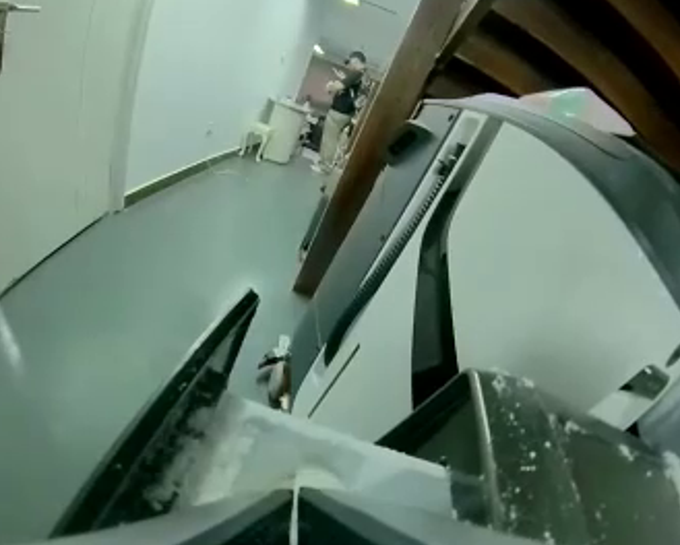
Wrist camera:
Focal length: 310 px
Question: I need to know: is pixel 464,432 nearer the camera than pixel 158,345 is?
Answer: Yes.

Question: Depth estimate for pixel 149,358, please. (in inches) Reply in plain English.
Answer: The range from the camera to pixel 149,358 is 38.2 inches.

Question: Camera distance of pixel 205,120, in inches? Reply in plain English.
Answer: The photo places pixel 205,120 at a depth of 97.6 inches.

